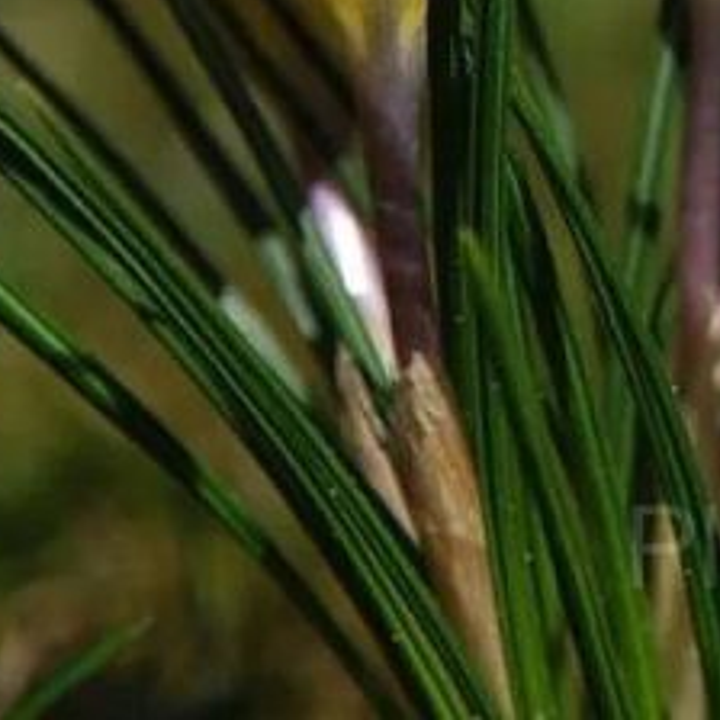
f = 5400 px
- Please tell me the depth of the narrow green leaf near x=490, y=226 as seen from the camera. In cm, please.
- 27.0 cm
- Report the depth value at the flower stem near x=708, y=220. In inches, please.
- 11.9 in
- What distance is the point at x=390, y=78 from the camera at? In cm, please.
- 28.7 cm
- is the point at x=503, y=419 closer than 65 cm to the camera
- Yes
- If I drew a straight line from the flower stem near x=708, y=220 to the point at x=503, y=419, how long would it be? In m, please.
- 0.028 m
